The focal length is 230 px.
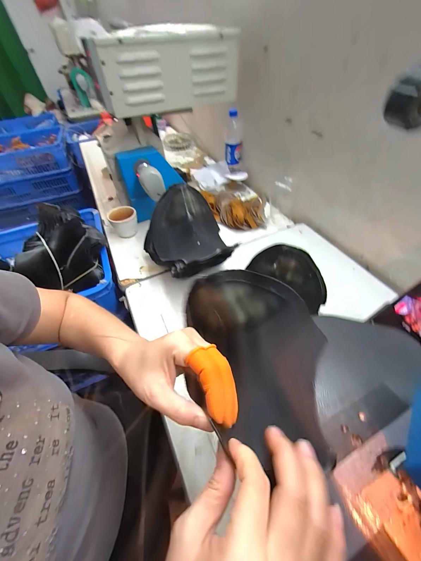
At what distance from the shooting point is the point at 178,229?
0.497 metres

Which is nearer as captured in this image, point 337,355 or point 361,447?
point 361,447

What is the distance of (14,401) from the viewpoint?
22.1 centimetres

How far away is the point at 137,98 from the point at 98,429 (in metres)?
0.667

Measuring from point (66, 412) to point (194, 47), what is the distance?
0.701m

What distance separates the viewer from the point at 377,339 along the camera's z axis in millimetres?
259

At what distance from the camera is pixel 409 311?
1.163 feet

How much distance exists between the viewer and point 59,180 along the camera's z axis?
1.367 metres

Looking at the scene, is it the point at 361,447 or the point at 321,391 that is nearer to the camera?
the point at 361,447

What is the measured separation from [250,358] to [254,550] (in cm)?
12.9

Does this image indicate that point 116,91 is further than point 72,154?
No

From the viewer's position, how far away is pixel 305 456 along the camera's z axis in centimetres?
16.0

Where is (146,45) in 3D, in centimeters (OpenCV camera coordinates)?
(-12.9, -47.3, 46.7)

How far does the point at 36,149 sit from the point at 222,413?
5.506 feet

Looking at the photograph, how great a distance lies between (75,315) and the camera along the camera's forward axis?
0.336 meters

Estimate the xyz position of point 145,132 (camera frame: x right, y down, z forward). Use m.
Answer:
(-0.189, -0.430, 0.674)

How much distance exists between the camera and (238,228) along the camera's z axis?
0.711 meters

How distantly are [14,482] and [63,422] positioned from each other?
5.9cm

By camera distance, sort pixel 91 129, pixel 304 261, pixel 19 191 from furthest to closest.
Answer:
pixel 91 129, pixel 19 191, pixel 304 261

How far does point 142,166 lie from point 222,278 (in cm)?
53.2

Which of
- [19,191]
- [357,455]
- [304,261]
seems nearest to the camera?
[357,455]

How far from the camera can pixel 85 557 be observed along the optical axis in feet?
0.923

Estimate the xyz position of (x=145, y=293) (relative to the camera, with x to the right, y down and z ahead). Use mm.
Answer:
(-158, 31, 562)
